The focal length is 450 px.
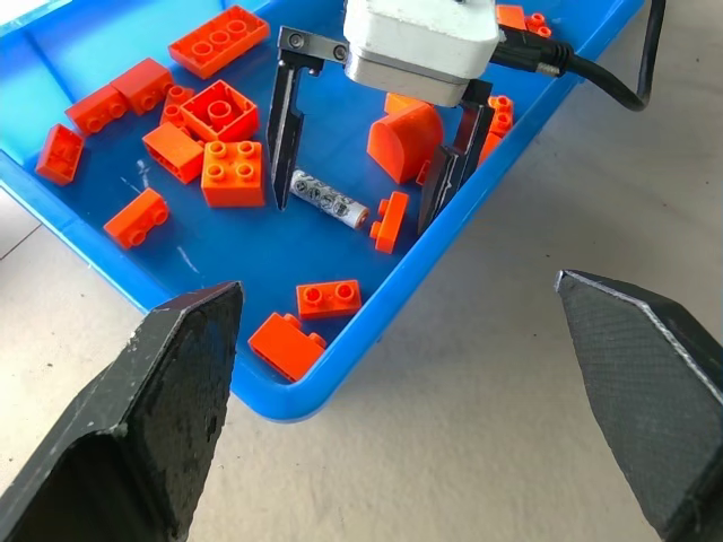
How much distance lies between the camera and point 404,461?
0.19 meters

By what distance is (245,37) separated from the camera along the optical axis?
277 millimetres

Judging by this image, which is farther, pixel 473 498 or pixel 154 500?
pixel 473 498

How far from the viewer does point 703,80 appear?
30.7 centimetres

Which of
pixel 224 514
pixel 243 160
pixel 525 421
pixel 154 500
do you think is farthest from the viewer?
pixel 243 160

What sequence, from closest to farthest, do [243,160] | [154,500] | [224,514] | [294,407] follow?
1. [154,500]
2. [294,407]
3. [224,514]
4. [243,160]

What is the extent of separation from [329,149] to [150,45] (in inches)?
5.02

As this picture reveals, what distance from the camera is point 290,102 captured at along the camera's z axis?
0.633ft

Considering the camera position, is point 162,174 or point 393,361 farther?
point 162,174

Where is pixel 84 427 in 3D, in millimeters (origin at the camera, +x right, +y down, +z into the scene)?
(-35, 20, 55)

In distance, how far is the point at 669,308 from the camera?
0.07 m

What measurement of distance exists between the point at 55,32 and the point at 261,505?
0.25m

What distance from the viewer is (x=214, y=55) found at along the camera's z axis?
10.62 inches

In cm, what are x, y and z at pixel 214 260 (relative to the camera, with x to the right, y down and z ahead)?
(-7.3, -0.6, 22.1)

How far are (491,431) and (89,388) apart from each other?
174 millimetres

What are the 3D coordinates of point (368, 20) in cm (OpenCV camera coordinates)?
(0.2, -6.7, 11.8)

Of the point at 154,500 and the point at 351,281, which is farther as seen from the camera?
the point at 351,281

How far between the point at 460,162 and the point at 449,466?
132mm

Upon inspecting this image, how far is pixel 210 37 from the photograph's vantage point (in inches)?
10.69

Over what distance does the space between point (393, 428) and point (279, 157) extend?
0.440 feet

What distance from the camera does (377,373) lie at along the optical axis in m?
0.20

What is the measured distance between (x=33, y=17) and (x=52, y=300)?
5.38 inches

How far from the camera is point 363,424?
194mm
